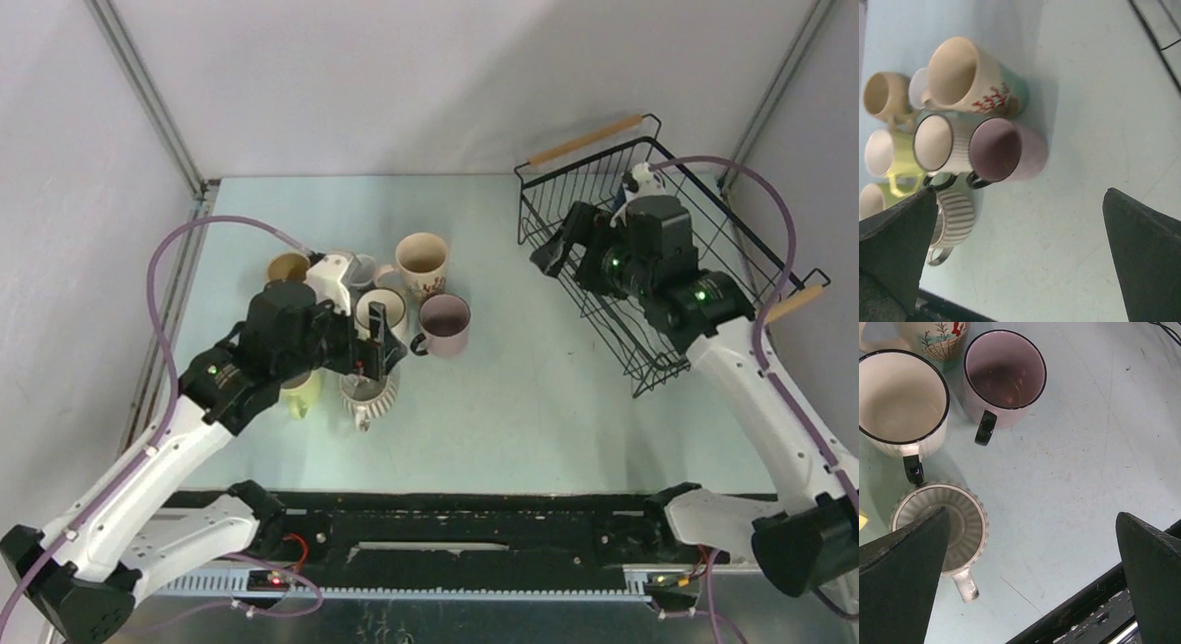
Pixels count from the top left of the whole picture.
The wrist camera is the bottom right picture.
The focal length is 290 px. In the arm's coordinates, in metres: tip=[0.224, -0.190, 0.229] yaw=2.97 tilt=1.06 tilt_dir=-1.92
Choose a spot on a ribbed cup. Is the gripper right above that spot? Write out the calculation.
Ribbed cup: pixel (967, 523)
Where the gripper would land: (988, 523)
Error right in the image ≈ -0.020 m
Error up in the image ≈ 0.000 m
Image right, in the arm's axes = (cos(yaw), sin(yaw)) = (cos(2.97), sin(2.97)) = (-0.985, 0.171)
Image up, in the arm's axes = (-sin(yaw), cos(yaw)) = (-0.171, -0.985)
Move = error right · image right + error up · image up = -0.020 · (-0.985, 0.171) + 0.000 · (-0.171, -0.985) = (0.020, -0.003) m
Target = tip + move = (0.224, -0.190) + (0.020, -0.003) = (0.244, -0.193) m
Distance to move = √(0.020² + (-0.003)²) = 0.02022 m
Lined up (within 0.02 m)? 0.02022 ≥ 0.02, so no
